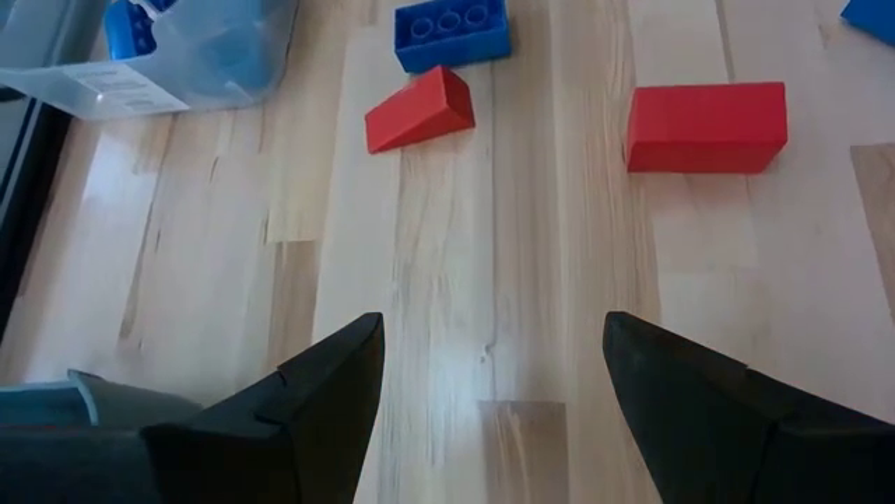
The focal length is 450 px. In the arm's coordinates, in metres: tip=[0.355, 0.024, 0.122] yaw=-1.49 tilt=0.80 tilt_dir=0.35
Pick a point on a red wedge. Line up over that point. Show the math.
Red wedge: at (417, 111)
Going straight down, the gripper lands at: (539, 392)
Gap right in the image ≈ -0.050 m
Gap up in the image ≈ 0.146 m
Image right, in the arm's axes = (cos(yaw), sin(yaw)) = (cos(-1.49), sin(-1.49)) = (0.081, -0.997)
Image up, in the arm's axes = (-sin(yaw), cos(yaw)) = (0.997, 0.081)
Move = gap right × image right + gap up × image up = -0.050 × (0.081, -0.997) + 0.146 × (0.997, 0.081) = (0.142, 0.062) m
Target = tip + move = (0.355, 0.024) + (0.142, 0.062) = (0.497, 0.086) m
Distance to move = √(0.142² + 0.062²) = 0.155 m
Lined up already (within 0.02 m)? 0.155 ≥ 0.02, so no
